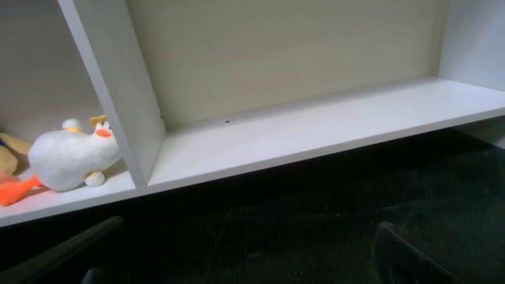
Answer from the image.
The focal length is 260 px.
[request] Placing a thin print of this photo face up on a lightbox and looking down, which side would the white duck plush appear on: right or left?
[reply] left
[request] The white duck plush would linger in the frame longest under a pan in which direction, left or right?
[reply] left
